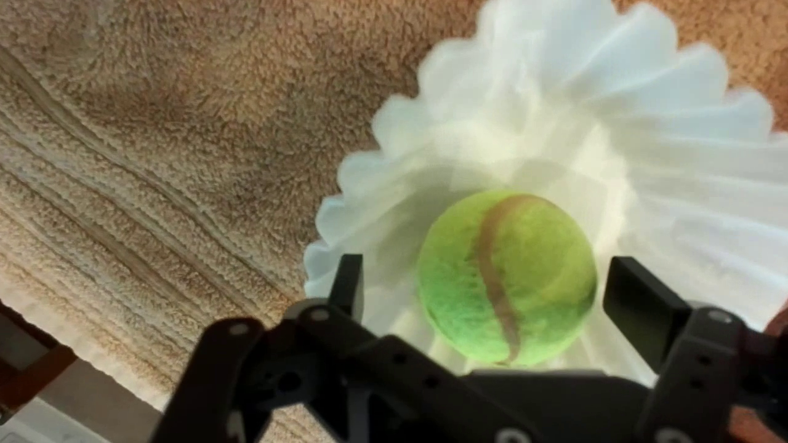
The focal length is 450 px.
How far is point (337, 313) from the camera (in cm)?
11.7
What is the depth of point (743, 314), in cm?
15.5
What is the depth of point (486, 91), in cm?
13.8
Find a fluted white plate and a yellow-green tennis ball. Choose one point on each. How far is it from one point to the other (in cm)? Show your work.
Fluted white plate: pixel (554, 67), depth ≈ 13.8 cm
Yellow-green tennis ball: pixel (508, 276), depth ≈ 14.4 cm
Gap across the image ≈ 6.6 cm
Depth gap = 14.4 − 13.8 = 0.6 cm
Distance = √(gap across the image² + depth gap²) = √(6.6² + 0.6²) = 6.6 cm
